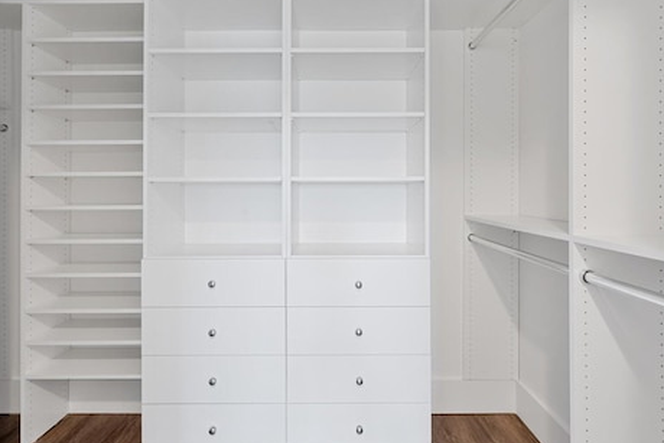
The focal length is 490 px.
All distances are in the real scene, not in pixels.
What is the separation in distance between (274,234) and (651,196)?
1.82 metres

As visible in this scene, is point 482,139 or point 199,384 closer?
point 199,384

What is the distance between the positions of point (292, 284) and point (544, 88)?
1.57 meters

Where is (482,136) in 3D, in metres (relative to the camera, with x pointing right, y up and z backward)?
(0.86, 0.49, -2.73)

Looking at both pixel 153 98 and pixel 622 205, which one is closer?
pixel 622 205

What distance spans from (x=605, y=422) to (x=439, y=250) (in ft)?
4.48

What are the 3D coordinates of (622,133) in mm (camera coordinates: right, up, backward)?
(895, 272, -1482)

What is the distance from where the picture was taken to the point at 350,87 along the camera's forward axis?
270 centimetres

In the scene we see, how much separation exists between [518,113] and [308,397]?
1.87 meters

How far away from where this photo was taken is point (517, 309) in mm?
2758

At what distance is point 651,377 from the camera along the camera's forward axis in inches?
59.0

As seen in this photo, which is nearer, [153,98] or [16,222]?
[153,98]

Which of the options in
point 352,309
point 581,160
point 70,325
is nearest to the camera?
point 581,160

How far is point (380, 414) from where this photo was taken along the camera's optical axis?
2.25m

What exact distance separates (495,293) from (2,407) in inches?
113

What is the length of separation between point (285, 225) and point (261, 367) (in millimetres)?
648

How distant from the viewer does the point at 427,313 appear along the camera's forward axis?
2.23 metres

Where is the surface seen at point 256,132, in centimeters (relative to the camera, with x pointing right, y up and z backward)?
(-42, 50, -266)

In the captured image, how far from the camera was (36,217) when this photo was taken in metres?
2.52

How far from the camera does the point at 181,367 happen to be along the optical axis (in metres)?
2.24

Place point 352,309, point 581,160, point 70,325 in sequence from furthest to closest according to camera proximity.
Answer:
point 70,325
point 352,309
point 581,160

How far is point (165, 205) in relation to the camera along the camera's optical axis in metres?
2.42

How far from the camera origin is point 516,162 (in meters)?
2.72
